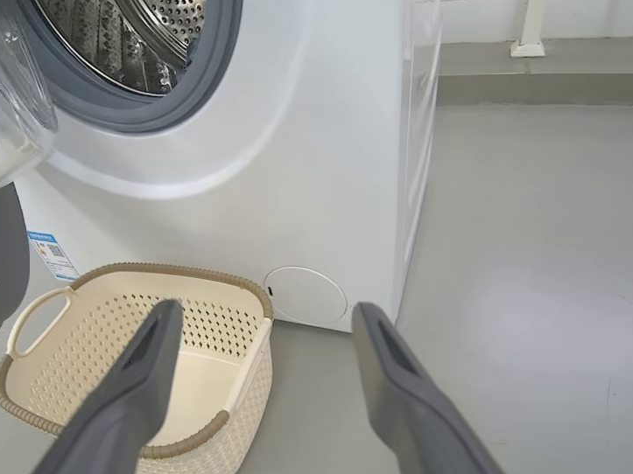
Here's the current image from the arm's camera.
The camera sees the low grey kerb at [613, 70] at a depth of 969 mm.
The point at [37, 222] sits 583 mm from the camera.
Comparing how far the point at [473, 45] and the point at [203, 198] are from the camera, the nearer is the point at [203, 198].
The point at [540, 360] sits 519 mm from the camera.
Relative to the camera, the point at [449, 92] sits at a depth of 1035 mm.
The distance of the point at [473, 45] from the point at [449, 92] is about 179 mm.
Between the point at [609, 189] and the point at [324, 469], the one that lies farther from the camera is the point at [609, 189].
